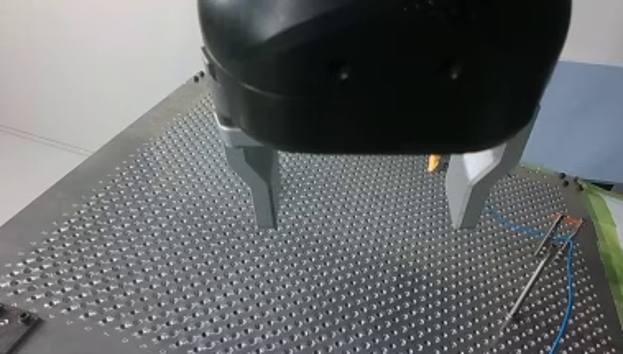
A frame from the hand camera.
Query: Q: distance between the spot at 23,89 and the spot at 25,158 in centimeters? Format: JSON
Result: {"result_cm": 24.3}
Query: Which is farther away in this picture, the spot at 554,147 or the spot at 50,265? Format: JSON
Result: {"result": "spot at 554,147"}
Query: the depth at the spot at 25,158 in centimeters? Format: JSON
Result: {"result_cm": 183.1}
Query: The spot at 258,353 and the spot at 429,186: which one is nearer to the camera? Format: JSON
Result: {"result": "spot at 258,353"}
